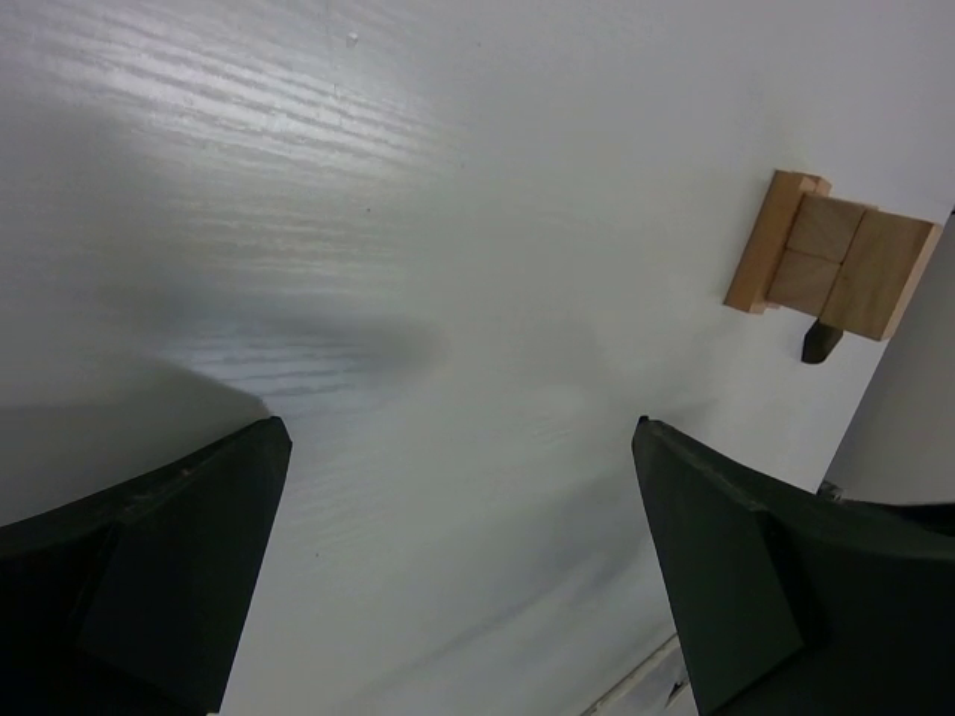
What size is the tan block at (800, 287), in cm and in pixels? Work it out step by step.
Actual size ≈ 2.9 cm
Endpoints: (794, 309), (811, 257)
Apparent size = √((811 − 794)² + (309 − 257)²) = 55 px
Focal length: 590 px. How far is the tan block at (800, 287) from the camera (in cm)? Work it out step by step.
Depth = focal length × actual size / apparent size = 590 × 2.9 / 55 = 31.1 cm
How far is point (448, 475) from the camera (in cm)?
21.0
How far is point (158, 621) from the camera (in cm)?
9.2
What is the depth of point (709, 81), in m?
0.229
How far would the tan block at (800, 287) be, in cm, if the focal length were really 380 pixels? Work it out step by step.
Depth = focal length × actual size / apparent size = 380 × 2.9 / 55 = 20.0 cm
